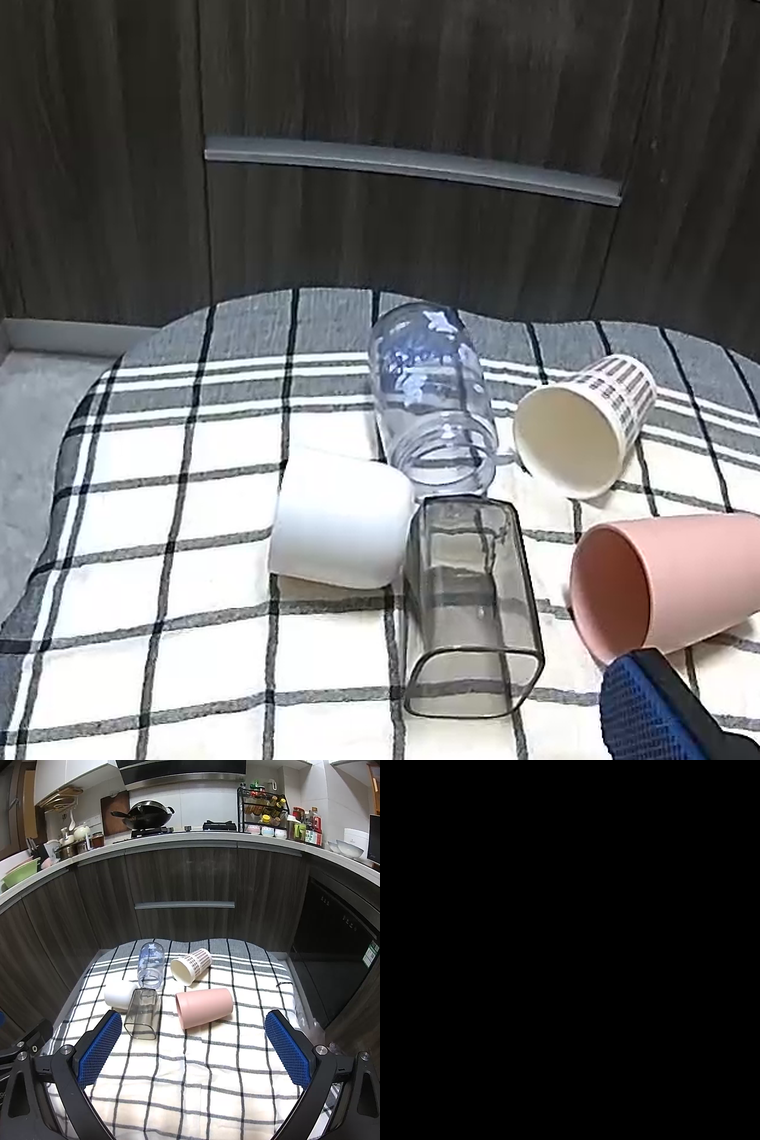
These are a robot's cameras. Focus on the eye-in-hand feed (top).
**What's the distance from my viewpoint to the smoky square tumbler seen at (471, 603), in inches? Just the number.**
12.3

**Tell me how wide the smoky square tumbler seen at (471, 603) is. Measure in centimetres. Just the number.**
5.9

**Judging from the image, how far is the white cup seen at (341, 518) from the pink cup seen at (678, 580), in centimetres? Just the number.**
16.6

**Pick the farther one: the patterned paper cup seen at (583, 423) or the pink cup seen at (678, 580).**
patterned paper cup

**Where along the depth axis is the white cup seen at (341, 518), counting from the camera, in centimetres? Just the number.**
34.8

